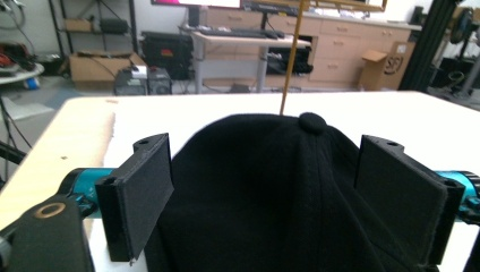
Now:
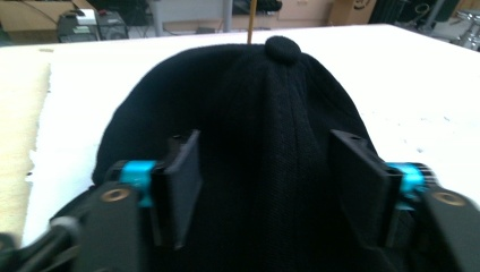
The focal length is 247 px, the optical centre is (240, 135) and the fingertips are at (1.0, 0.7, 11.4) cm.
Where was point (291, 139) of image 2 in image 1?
[317, 193]
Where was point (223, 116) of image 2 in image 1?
[259, 171]
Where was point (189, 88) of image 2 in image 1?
[232, 146]
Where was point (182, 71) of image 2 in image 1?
[228, 132]
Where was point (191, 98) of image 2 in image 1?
[234, 154]
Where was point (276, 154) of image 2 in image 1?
[305, 204]
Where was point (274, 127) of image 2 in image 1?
[304, 183]
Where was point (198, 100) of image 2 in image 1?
[239, 156]
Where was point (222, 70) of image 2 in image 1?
[263, 135]
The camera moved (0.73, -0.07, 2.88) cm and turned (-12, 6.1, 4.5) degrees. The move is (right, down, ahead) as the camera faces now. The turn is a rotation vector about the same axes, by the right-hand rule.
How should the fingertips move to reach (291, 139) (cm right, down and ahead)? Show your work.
In image 1: (317, 193)
Lens distortion: small
Corrected for the turn = (317, 193) rotated by (12, -6.1, -4.5) degrees = (290, 135)
Shift in y = 135 - 139 = -4 px, too small to triangulate
Depth by eye ~ 11.1 cm
Right of the camera = (x - centre x) * depth / focal length = (291 - 240) * 11.1 / 247 = 2.3 cm
Down from the camera = (y - centre y) * depth / focal length = (139 - 135) * 11.1 / 247 = 0.2 cm
From the fingertips = (right, down, depth) - fingertips = (2.3, 0.2, 11.1) - (1.0, 0.7, 11.4) = (1.3, -0.5, -0.3) cm
Between the fingers? yes
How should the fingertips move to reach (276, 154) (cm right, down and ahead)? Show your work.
In image 1: (305, 204)
Lens distortion: small
Corrected for the turn = (305, 204) rotated by (12, -6.1, -4.5) degrees = (279, 146)
Shift in y = 146 - 154 = -8 px, too small to triangulate
Depth by eye ~ 11.4 cm
Right of the camera = (x - centre x) * depth / focal length = (276 - 240) * 11.4 / 247 = 1.7 cm
Down from the camera = (y - centre y) * depth / focal length = (154 - 135) * 11.4 / 247 = 0.9 cm
From the fingertips = (right, down, depth) - fingertips = (1.7, 0.9, 11.4) - (1.0, 0.7, 11.4) = (0.7, 0.2, 0.0) cm
Between the fingers? yes
